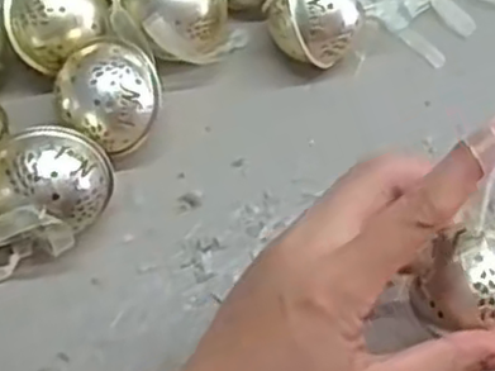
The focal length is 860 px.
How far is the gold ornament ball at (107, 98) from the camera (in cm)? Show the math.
Edges: (112, 39), (112, 157)
True span ≈ 6.2 cm
Apparent span = 157 − 39 = 118 px
Depth = focal length × true span / apparent span = 860 × 6.2 / 118 = 45.2 cm
